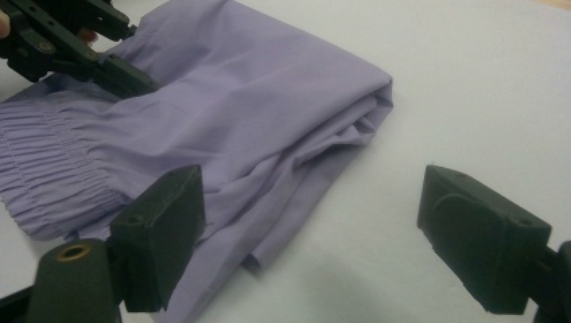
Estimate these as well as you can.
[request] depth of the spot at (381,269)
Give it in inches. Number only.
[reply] 5.6
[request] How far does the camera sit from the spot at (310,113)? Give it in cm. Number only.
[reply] 16.0
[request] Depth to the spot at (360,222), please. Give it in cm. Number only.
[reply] 15.7
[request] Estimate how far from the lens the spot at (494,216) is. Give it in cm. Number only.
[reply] 6.7
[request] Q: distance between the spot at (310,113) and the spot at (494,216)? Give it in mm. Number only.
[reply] 106
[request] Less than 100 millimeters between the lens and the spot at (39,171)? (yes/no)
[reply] No.
